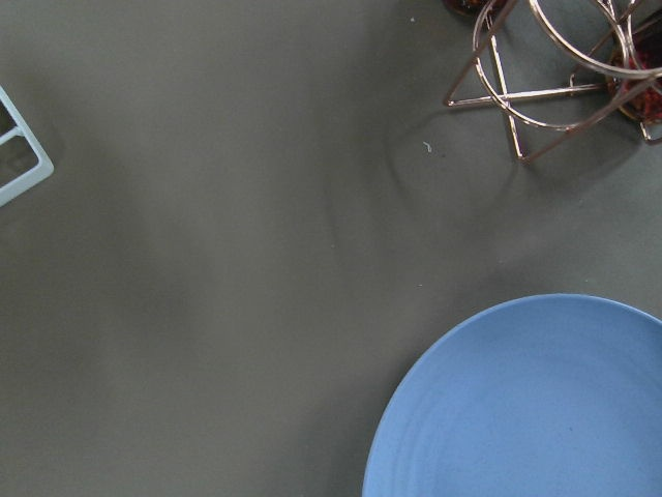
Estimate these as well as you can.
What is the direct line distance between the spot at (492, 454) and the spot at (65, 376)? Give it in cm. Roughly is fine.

Roughly 25 centimeters

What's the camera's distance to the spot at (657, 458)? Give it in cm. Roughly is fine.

Roughly 29 centimeters

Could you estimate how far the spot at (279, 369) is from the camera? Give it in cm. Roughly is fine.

Roughly 28 centimeters

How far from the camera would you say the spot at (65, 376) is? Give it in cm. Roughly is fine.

Roughly 27 centimeters

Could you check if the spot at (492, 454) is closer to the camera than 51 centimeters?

Yes

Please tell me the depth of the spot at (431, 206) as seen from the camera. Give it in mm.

Roughly 298 millimeters

